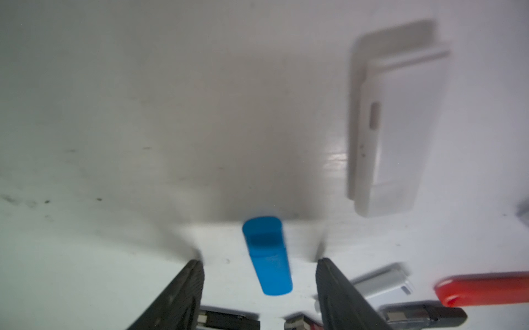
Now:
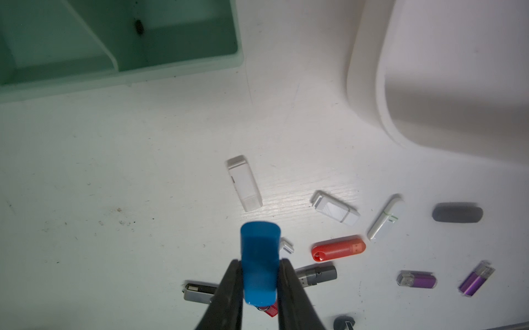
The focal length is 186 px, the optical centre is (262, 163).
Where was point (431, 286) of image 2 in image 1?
out of view
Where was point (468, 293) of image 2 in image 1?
out of view
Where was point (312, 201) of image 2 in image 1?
[527, 206]
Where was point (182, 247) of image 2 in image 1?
[178, 259]
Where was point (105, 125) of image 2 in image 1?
out of view
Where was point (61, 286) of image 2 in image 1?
out of view
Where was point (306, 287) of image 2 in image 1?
[388, 322]
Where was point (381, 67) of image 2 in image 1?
out of view
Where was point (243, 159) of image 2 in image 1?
[430, 41]
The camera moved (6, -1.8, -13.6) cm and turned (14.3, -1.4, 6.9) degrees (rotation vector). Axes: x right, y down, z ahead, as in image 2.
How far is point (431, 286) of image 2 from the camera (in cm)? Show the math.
Match in image 1: out of view, so can't triangulate
Estimated depth ~ 24.6 cm
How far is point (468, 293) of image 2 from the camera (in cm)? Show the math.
Match in image 1: out of view, so can't triangulate
Estimated depth ~ 25.3 cm
